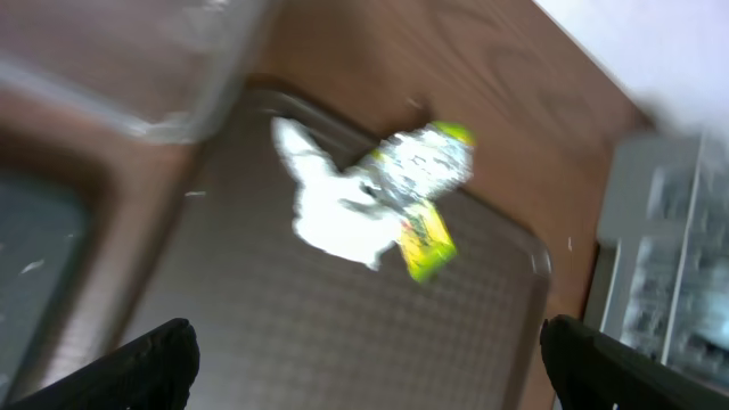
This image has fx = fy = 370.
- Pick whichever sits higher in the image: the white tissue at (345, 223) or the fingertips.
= the white tissue at (345, 223)
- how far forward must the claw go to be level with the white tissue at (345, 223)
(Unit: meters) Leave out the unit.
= 0.209
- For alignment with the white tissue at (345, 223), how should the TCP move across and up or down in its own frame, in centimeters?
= left: 1.9, down: 8.2
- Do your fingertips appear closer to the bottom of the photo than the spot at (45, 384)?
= no
